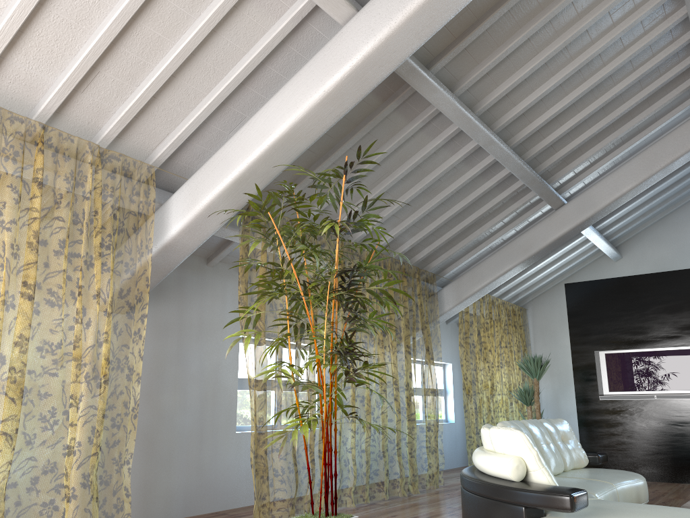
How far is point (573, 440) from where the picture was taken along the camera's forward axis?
509cm

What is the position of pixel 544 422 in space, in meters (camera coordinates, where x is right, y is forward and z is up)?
(1.65, 4.95, -1.35)

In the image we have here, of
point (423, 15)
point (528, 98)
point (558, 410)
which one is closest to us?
point (423, 15)

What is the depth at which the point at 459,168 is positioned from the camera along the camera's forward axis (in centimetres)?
609

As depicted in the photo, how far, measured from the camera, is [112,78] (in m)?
3.71

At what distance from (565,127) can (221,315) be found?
3953 millimetres

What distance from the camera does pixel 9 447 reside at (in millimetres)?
13115

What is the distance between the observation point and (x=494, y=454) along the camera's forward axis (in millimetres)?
3286

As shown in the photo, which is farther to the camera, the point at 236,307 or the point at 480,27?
the point at 236,307

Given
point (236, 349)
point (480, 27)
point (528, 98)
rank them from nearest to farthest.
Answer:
point (480, 27) < point (528, 98) < point (236, 349)

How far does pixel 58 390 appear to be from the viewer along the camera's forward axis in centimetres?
838

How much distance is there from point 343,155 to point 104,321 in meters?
5.40

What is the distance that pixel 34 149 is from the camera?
9.41 m

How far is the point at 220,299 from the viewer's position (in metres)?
5.78

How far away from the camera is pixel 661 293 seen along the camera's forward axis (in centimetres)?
774

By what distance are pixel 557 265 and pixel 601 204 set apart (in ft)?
9.48

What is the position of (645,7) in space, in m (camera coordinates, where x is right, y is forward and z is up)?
(2.53, 5.03, 2.11)

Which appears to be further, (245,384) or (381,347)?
(381,347)

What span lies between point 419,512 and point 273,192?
3.35 m

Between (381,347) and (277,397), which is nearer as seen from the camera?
(277,397)

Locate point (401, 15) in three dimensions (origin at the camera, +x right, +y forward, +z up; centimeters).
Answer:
(33, 343, 140)

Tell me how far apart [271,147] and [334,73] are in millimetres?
631

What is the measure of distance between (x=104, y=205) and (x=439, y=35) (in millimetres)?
6834
